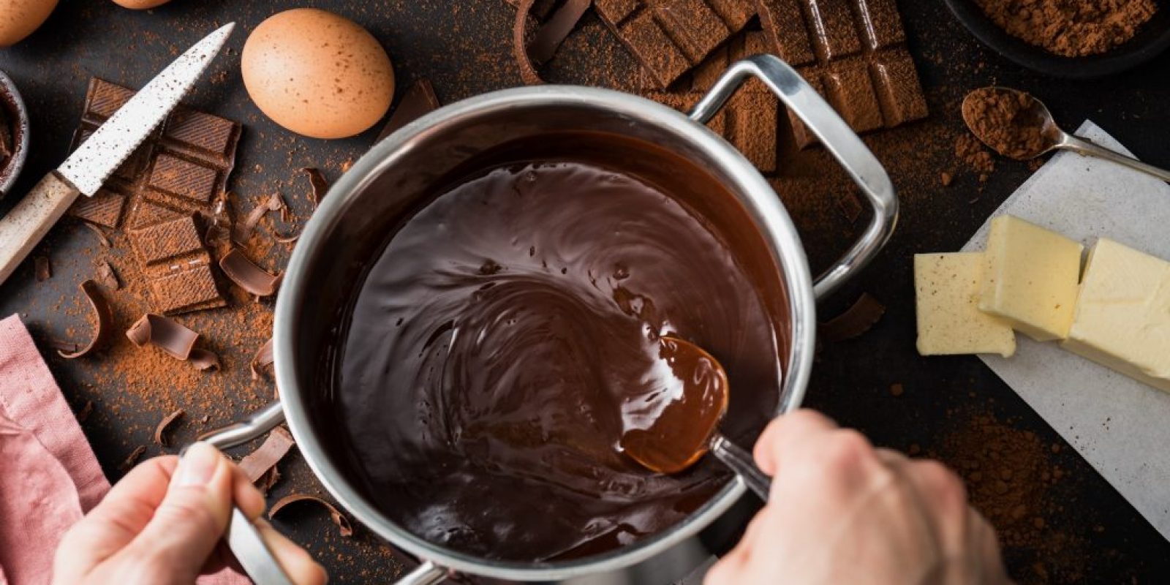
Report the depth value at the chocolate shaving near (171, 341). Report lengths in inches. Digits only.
19.0
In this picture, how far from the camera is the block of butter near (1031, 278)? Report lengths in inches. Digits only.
18.6
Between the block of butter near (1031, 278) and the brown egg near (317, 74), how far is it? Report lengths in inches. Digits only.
10.7
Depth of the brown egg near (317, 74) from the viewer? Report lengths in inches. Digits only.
18.1
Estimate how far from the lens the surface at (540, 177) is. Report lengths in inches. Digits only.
17.0
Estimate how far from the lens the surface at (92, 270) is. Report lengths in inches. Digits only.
19.4
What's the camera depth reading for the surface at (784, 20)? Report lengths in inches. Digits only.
19.1
